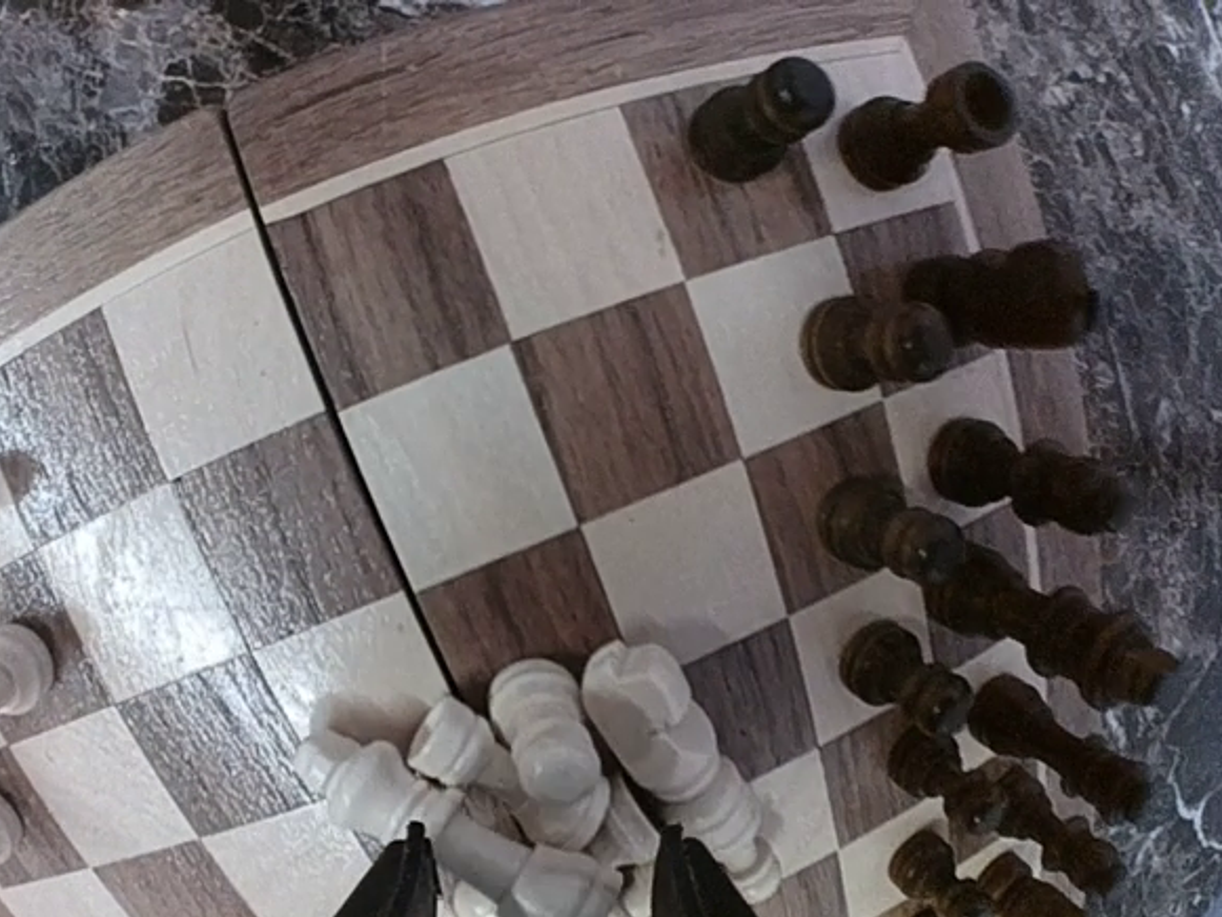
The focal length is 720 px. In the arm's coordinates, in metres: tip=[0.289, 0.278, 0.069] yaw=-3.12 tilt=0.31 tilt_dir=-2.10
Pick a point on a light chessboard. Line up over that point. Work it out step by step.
Light chessboard: pixel (583, 451)
Where the gripper would land: (539, 852)
Error right in the image ≈ 0.011 m
Error up in the image ≈ 0.057 m
Image right, in the arm's axes = (cos(yaw), sin(yaw)) = (cos(-3.12), sin(-3.12)) = (-1.000, -0.022)
Image up, in the arm's axes = (-sin(yaw), cos(yaw)) = (0.022, -1.000)
Move = error right × image right + error up × image up = 0.011 × (-1.000, -0.022) + 0.057 × (0.022, -1.000) = (-0.010, -0.057) m
New position = tip + move = (0.289, 0.278) + (-0.010, -0.057) = (0.279, 0.221) m
Length of the move = √((-0.010)² + (-0.057)²) = 0.058 m
Lined up before moving (within 0.02 m)? 0.058 ≥ 0.02, so no
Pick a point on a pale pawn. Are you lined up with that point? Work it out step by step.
Pale pawn: pixel (11, 674)
Where the gripper would land: (539, 852)
Error right in the image ≈ -0.086 m
Error up in the image ≈ 0.025 m
Image right, in the arm's axes = (cos(yaw), sin(yaw)) = (cos(-3.12), sin(-3.12)) = (-1.000, -0.022)
Image up, in the arm's axes = (-sin(yaw), cos(yaw)) = (0.022, -1.000)
Move = error right × image right + error up × image up = -0.086 × (-1.000, -0.022) + 0.025 × (0.022, -1.000) = (0.087, -0.023) m
New position = tip + move = (0.289, 0.278) + (0.087, -0.023) = (0.376, 0.255) m
Length of the move = √(0.087² + (-0.023)²) = 0.090 m
Lined up (within 0.02 m)? 0.090 ≥ 0.02, so no
